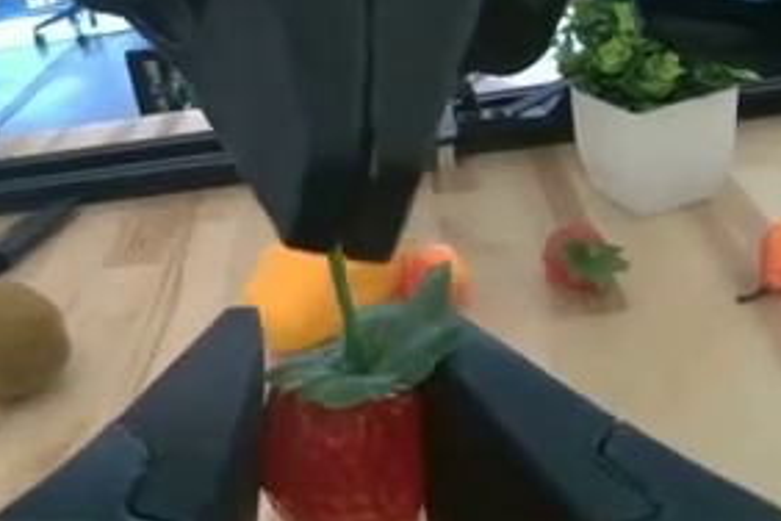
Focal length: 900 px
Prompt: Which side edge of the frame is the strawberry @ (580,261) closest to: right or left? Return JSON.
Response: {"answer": "right"}

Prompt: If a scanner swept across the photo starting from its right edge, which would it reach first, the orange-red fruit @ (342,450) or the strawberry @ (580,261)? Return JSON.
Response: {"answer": "the strawberry"}

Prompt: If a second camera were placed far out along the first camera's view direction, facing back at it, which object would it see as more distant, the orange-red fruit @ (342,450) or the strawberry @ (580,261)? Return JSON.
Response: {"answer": "the orange-red fruit"}

